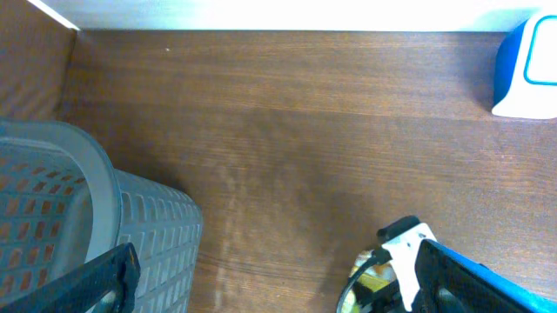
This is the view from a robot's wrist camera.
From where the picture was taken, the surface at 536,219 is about 39.8 cm away.
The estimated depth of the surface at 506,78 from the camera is 39.6 cm.
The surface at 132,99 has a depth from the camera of 53.7 cm.
